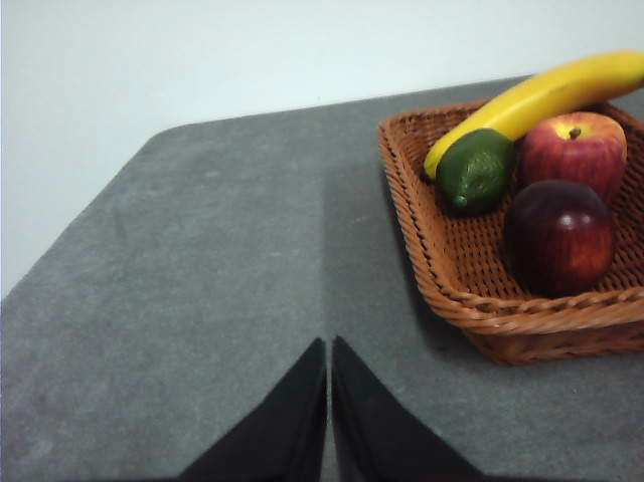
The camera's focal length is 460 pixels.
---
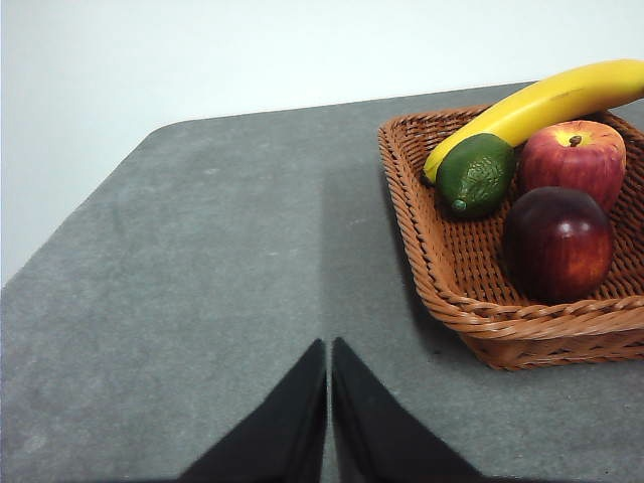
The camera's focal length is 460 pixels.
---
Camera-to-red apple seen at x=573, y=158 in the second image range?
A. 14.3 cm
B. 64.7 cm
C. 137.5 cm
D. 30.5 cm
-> D
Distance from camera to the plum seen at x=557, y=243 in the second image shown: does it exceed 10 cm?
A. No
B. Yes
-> B
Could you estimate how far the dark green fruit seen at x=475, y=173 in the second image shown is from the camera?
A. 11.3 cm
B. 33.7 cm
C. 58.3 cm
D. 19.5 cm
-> B
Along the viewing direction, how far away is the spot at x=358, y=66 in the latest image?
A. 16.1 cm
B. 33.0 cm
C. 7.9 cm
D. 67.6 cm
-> D
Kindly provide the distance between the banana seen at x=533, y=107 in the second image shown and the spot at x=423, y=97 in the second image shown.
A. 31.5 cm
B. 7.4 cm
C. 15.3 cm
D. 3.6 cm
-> A
